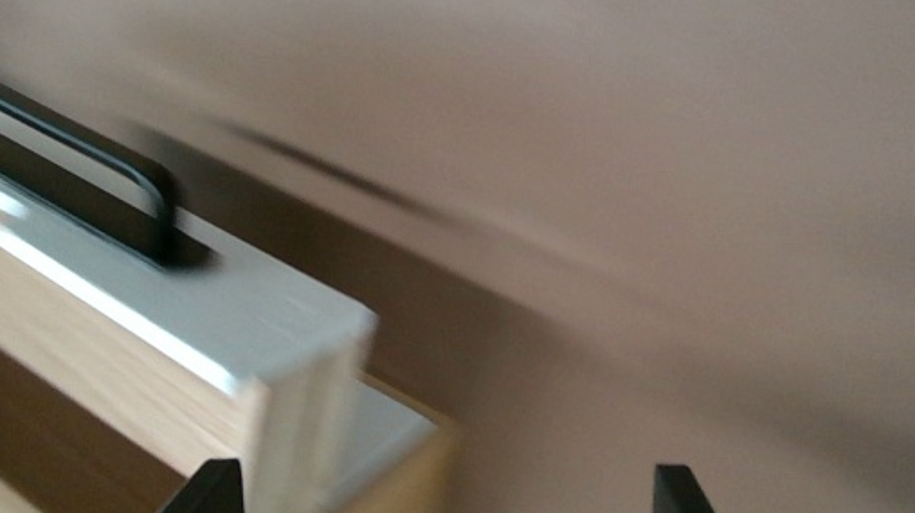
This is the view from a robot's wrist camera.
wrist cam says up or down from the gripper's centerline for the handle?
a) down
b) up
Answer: b) up
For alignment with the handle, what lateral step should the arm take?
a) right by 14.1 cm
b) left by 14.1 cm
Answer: b) left by 14.1 cm
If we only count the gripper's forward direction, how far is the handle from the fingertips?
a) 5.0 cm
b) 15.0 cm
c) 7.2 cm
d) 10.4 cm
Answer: b) 15.0 cm
